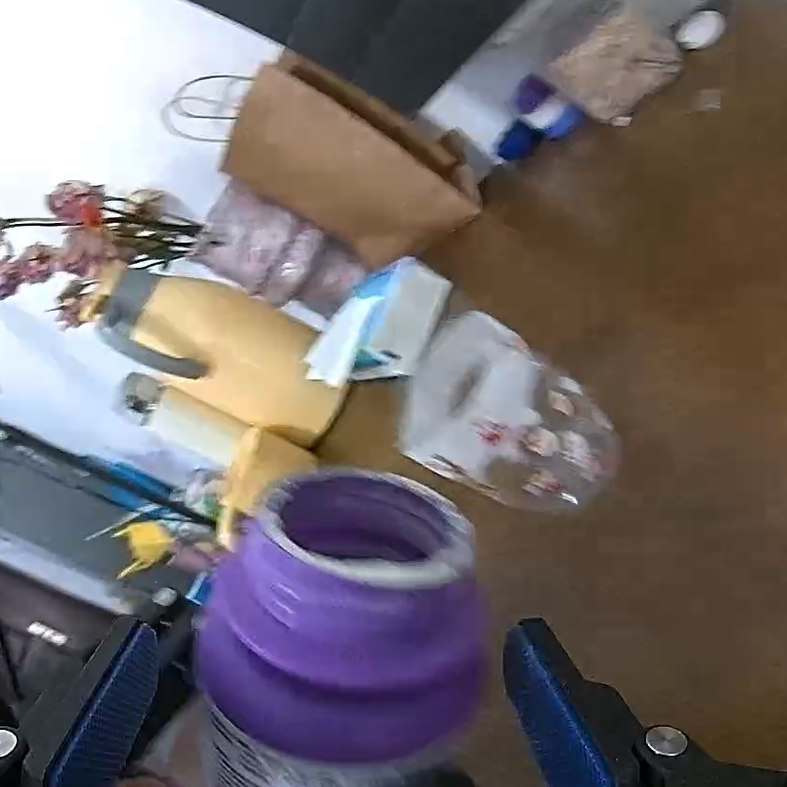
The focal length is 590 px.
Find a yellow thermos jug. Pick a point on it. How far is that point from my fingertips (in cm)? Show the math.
Where the fingertips would meet: pixel (336, 630), depth ≈ 12.9 cm
Yellow thermos jug: pixel (225, 347), depth ≈ 62.3 cm
Ahead = object depth − fingertip depth = 62.3 − 12.9 = 49.4 cm
Right of the fingertips ≈ -11.7 cm
Down from the fingertips ≈ -16.9 cm
Total distance = √(ahead² + right² + down²) = √(49.4² + (-11.7)² + (-16.9)²) = 53.5 cm
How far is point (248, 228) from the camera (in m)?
0.67
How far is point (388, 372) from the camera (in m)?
0.54
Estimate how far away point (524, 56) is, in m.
0.42
